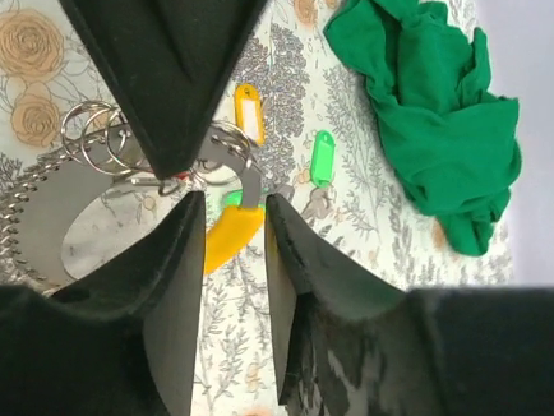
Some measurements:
Prompt: Are my finger tips less than 70 centimeters off from the green cloth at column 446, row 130? Format: JSON
Response: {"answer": true}

Prompt: Tell me the gap between the fingertips and the yellow-tagged key at column 248, row 98. [centimeters] Format: JSON
Response: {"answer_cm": 22}

